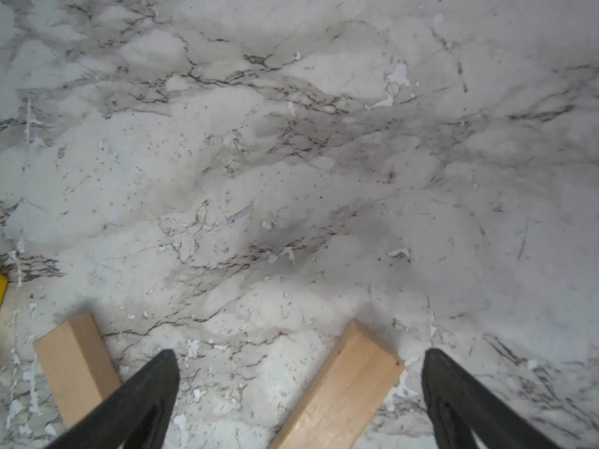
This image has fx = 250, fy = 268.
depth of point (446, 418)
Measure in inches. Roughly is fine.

3 in

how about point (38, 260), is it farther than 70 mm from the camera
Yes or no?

yes

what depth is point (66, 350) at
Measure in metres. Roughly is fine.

0.14 m

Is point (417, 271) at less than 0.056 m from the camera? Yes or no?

no

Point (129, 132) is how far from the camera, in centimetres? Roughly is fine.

16 cm

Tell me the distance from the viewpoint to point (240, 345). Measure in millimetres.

147 mm

